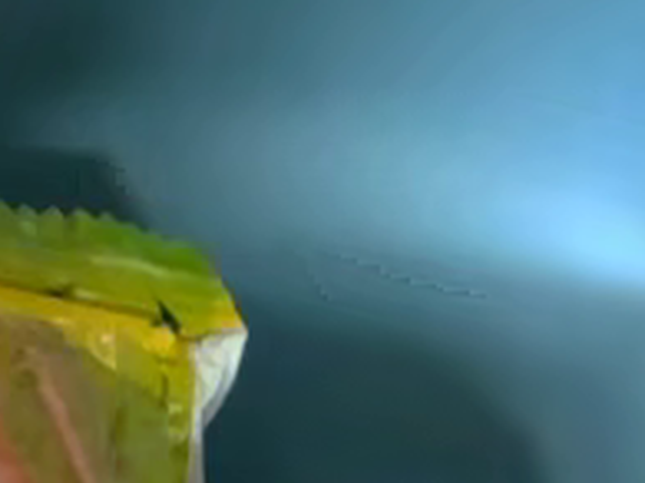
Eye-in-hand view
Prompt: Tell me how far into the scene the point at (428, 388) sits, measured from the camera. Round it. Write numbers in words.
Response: Five inches.

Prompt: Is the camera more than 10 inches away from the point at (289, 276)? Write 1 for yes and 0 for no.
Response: 0

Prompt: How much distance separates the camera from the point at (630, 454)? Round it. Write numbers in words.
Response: Five inches.

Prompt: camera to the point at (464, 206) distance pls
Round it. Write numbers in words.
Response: Five inches.

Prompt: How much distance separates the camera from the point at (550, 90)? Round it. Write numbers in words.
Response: Four inches.

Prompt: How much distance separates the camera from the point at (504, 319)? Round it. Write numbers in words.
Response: Five inches.

